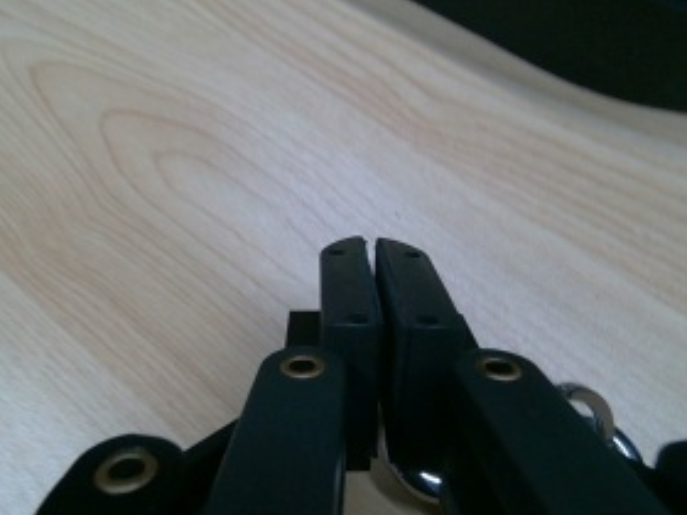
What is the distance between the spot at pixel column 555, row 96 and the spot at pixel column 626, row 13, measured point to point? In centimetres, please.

That's roughly 2.6 centimetres.

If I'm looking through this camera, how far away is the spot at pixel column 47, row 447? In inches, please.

Approximately 4.0 inches.

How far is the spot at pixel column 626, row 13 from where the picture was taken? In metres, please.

0.131 metres or so.

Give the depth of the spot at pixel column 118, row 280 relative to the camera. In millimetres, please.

Around 119 millimetres.

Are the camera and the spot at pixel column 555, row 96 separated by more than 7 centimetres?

yes

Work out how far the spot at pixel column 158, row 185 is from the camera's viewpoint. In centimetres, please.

I'd estimate 13.2 centimetres.

